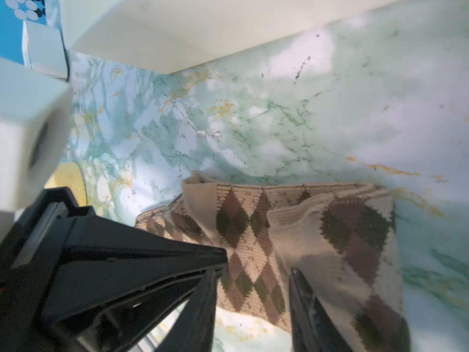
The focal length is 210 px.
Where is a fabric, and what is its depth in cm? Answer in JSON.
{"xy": [319, 228], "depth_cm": 8.8}
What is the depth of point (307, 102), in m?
0.113
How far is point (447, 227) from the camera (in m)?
0.084
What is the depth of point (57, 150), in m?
0.072
